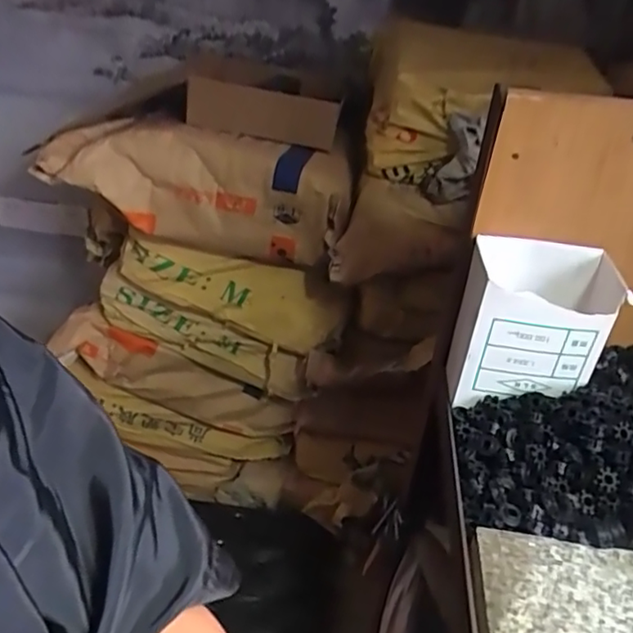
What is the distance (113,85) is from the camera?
1508 mm

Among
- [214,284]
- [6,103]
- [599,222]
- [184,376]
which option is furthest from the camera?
[6,103]

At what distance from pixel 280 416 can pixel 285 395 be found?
114 millimetres

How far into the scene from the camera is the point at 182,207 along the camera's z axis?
1.041m

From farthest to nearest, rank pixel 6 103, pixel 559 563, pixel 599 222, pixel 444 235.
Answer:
pixel 6 103
pixel 444 235
pixel 599 222
pixel 559 563

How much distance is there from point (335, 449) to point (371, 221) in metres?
0.534

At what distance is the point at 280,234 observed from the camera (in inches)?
41.89

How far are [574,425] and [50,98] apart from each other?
5.261 ft

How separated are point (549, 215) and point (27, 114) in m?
1.551

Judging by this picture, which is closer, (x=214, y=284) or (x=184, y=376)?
(x=214, y=284)

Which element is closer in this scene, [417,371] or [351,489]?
[417,371]

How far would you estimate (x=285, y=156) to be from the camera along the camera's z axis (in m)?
1.019

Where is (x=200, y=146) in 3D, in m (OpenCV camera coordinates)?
(-0.201, -0.295, 1.037)

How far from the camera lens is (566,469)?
0.484 meters

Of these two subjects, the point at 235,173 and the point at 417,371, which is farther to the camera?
the point at 417,371

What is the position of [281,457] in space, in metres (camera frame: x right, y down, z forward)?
(-0.083, 0.335, 1.419)

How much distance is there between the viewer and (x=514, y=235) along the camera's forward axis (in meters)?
0.557

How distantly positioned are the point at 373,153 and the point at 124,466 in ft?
2.945

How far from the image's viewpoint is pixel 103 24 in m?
1.449

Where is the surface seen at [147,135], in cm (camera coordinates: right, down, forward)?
(-29.1, -31.2, 102.8)

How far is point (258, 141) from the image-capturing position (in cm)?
110.7

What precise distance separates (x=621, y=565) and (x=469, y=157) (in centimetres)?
64.0

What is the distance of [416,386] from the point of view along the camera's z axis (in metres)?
1.185
